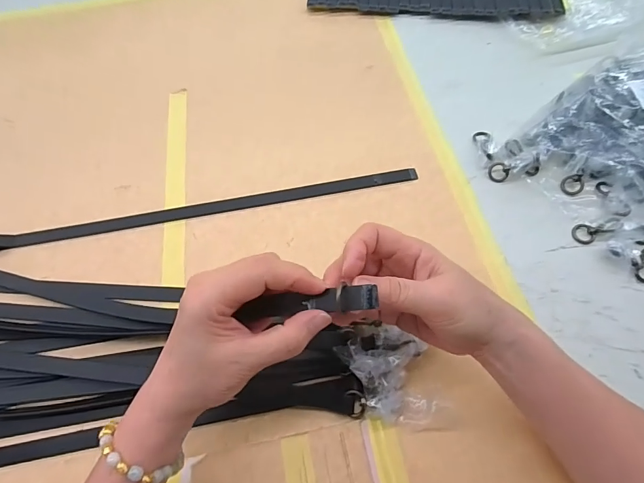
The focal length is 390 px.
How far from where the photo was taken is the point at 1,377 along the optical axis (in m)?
0.378

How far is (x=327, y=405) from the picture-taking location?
35.5cm

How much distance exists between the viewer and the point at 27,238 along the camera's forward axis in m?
0.442

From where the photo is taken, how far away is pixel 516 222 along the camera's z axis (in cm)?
42.6

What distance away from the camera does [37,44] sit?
0.573m

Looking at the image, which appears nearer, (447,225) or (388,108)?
(447,225)

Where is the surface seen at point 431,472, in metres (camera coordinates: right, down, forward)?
(0.091, 0.191, 0.330)

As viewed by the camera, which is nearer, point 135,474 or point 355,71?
point 135,474

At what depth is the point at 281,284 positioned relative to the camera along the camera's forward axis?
0.243 m

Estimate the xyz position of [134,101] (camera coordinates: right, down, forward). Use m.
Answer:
(-0.276, -0.207, 0.565)

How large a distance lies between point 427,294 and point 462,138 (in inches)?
11.33

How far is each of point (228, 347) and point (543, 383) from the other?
0.744 feet

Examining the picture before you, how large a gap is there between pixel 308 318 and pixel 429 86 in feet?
1.326

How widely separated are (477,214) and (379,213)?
0.109m

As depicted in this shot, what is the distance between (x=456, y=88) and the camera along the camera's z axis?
0.513 metres

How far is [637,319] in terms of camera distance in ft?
1.213

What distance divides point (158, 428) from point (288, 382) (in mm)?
131

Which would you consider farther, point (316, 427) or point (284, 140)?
point (284, 140)

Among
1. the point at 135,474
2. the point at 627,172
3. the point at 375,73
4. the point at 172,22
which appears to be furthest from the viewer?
the point at 172,22

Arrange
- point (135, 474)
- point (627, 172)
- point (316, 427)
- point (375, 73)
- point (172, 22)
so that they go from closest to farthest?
1. point (135, 474)
2. point (316, 427)
3. point (627, 172)
4. point (375, 73)
5. point (172, 22)

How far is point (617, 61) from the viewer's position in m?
0.491

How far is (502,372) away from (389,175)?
0.246 metres

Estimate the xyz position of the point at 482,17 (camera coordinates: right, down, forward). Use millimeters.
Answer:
(241, -337, 560)
